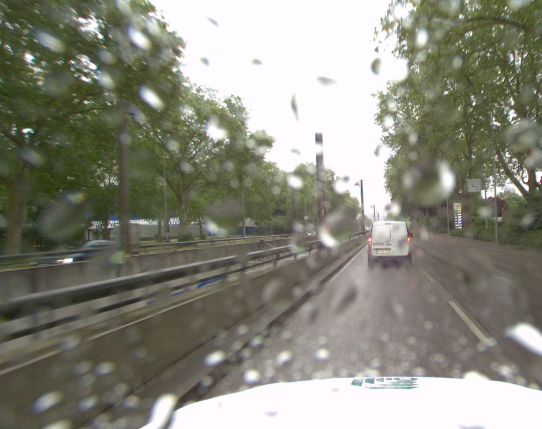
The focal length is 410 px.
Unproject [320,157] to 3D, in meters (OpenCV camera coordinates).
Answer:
(2.03, -2.21, 15.93)

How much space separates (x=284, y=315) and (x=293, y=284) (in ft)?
9.67

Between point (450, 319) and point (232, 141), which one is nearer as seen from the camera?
point (450, 319)

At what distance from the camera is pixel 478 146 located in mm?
49635

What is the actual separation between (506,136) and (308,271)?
2869 cm

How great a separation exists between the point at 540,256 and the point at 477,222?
33.0m

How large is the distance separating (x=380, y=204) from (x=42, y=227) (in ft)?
150

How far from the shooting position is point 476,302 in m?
7.26

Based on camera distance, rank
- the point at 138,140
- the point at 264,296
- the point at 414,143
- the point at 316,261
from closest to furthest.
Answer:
the point at 264,296 < the point at 316,261 < the point at 414,143 < the point at 138,140

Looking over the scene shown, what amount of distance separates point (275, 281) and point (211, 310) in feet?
10.3

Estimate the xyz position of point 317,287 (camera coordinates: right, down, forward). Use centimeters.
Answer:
(120, 178, 1014)

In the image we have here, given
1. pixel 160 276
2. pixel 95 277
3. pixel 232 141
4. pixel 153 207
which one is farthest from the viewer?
pixel 153 207

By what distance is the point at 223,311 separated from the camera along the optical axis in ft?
19.5

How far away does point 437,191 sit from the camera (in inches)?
2566

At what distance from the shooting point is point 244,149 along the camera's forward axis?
46.3 m

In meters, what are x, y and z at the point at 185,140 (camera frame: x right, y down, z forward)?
(-8.31, -7.69, 47.14)

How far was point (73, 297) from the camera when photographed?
15091 millimetres

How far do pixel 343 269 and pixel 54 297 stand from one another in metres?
8.94

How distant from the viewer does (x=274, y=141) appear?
48.9 m

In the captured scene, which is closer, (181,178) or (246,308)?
(246,308)

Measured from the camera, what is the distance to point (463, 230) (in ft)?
136

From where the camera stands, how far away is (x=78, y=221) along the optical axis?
5020cm

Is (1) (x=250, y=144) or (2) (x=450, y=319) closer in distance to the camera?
(2) (x=450, y=319)
